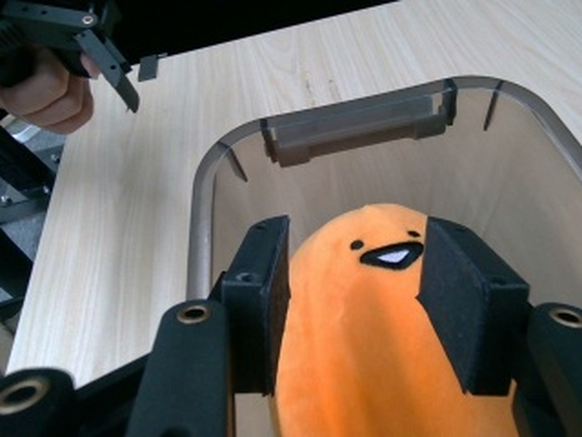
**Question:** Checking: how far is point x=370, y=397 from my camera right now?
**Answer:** ~123 mm

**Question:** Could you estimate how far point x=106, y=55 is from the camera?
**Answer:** ~208 mm

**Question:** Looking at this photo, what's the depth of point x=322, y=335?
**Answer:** ~151 mm

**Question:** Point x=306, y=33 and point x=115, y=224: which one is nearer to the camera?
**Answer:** point x=115, y=224

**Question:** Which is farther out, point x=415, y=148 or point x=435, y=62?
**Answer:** point x=435, y=62

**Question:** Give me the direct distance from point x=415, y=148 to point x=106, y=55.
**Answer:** ~169 mm

